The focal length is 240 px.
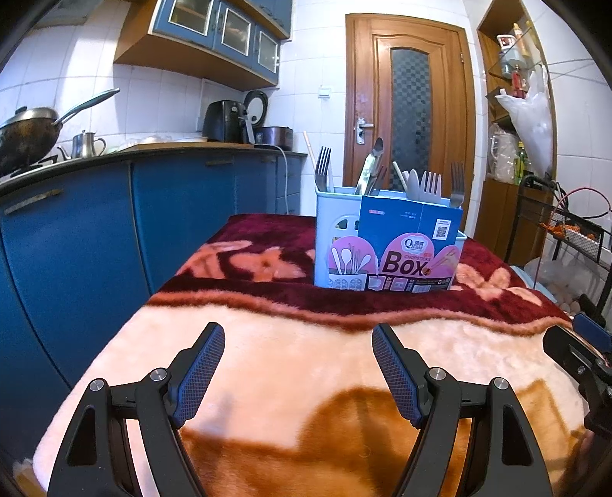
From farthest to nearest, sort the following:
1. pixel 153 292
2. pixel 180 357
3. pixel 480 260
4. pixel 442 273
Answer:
1. pixel 153 292
2. pixel 480 260
3. pixel 442 273
4. pixel 180 357

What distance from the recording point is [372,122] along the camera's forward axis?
1.322 m

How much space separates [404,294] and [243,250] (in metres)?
0.236

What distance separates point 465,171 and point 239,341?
1609 millimetres

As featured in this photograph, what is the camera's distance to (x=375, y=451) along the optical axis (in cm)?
9.2

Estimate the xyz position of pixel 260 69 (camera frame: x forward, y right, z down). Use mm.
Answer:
(1171, -277, -1133)

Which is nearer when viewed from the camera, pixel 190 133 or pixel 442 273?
pixel 442 273

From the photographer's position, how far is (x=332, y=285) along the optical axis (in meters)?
0.268

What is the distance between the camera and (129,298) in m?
0.515

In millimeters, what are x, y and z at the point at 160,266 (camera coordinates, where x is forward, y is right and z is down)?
(619, -435, 47)

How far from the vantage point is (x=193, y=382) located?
0.232 ft

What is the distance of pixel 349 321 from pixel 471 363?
120mm

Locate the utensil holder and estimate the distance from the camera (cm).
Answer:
(336, 245), 24.8 cm

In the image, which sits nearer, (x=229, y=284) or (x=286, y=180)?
(x=229, y=284)

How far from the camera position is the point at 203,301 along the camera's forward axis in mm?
225

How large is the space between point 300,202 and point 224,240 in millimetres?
1314

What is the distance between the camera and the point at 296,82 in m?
1.386

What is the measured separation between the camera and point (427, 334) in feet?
0.611
